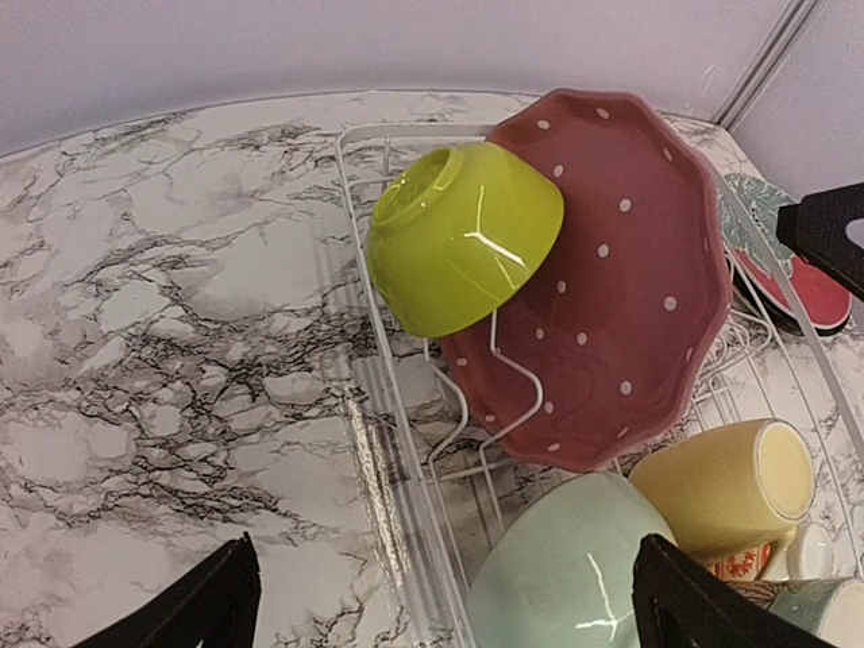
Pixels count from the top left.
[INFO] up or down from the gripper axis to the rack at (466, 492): down
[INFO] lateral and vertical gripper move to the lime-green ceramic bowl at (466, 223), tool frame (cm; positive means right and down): (+1.0, -4.9)
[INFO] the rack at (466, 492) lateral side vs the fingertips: right
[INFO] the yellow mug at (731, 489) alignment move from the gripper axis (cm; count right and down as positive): (+14.3, +6.1)
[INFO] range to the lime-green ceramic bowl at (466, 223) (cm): 19.5
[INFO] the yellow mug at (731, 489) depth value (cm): 18.7
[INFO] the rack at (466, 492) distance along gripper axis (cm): 14.5
